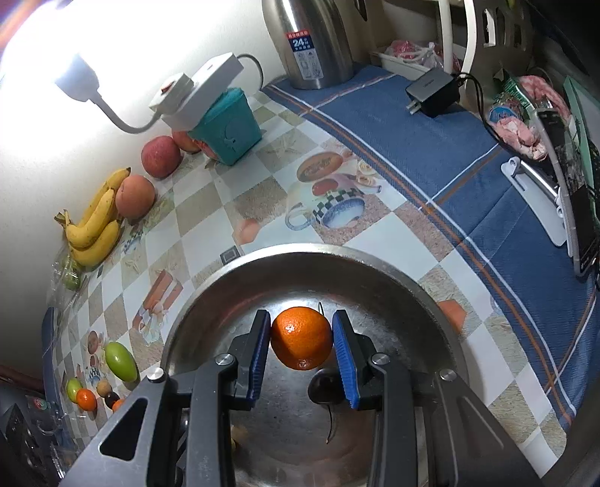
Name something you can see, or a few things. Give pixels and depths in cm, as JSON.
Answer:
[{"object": "orange", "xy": [301, 337], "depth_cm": 11.3}]

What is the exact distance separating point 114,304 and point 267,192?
0.283 metres

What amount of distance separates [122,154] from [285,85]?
13.87 inches

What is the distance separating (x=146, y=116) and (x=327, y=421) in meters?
0.521

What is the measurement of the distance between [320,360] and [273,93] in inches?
17.34

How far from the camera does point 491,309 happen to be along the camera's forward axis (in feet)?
0.427

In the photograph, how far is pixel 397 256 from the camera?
0.173 m

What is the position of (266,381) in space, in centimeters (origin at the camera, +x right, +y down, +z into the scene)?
(-2.6, 10.0, 16.5)

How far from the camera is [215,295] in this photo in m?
0.181

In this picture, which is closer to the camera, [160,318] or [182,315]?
[182,315]

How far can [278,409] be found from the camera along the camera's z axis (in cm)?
15.3

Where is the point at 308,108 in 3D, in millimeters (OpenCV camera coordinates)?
(14, -227, 295)

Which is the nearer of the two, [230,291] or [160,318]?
[230,291]

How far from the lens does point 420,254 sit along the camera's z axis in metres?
0.168

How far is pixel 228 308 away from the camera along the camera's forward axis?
18.7 cm

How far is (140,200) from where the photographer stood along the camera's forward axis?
287mm

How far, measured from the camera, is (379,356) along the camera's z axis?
0.263 ft

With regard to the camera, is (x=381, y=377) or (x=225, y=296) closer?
(x=381, y=377)
